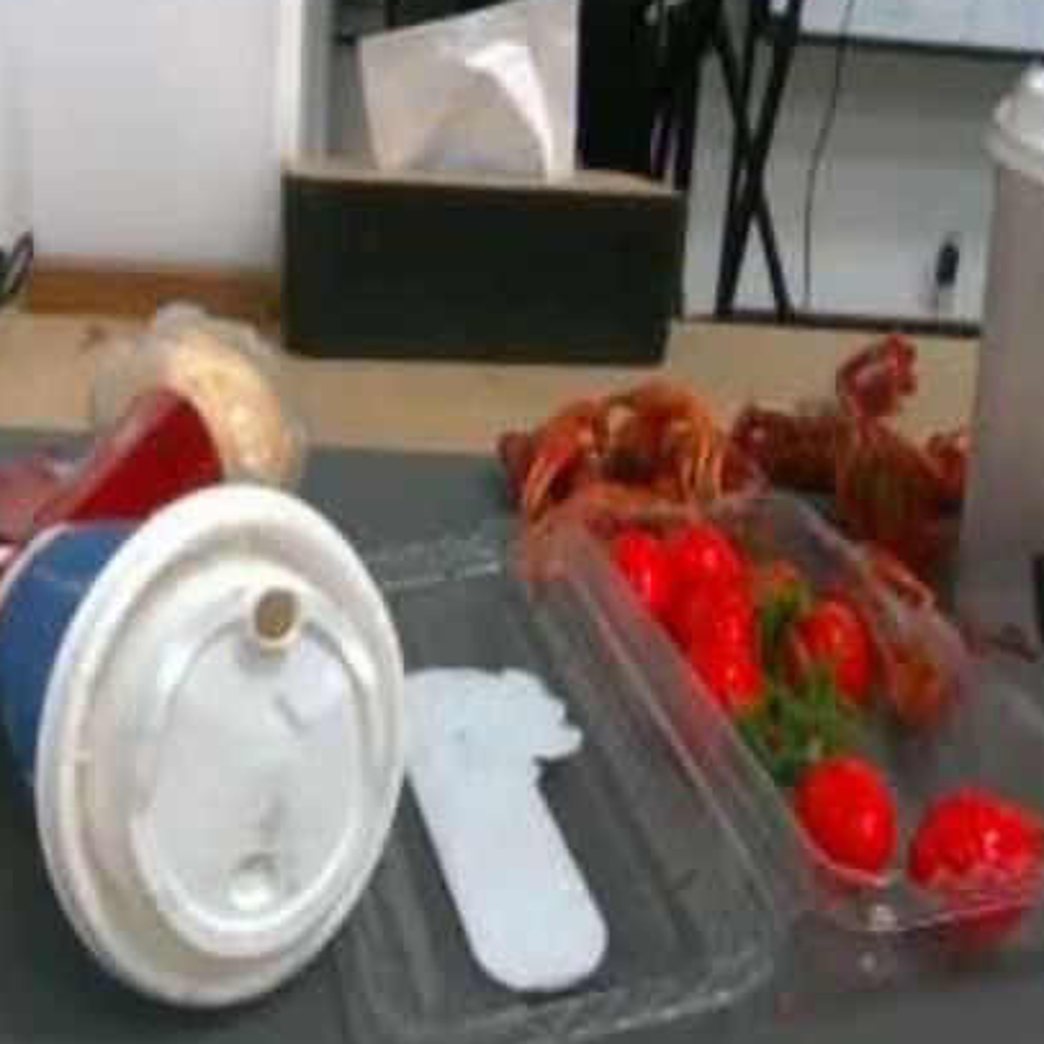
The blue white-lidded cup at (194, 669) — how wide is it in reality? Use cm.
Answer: Somewhere near 8.7 centimeters.
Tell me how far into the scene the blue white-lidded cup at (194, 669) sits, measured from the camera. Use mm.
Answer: Maybe 270 millimeters.
